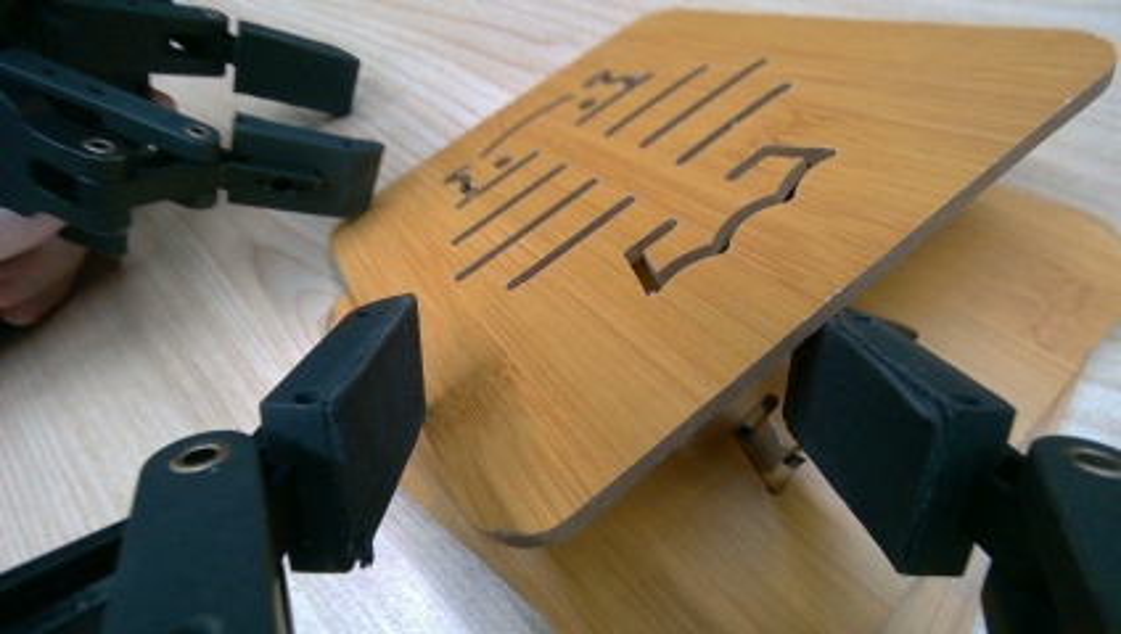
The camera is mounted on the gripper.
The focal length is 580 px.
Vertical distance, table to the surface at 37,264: 2.3 centimetres.
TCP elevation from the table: 2.6 centimetres.
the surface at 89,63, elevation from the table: 5.3 centimetres.
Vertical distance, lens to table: 12.4 centimetres.
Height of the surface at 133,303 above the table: 0.0 centimetres.
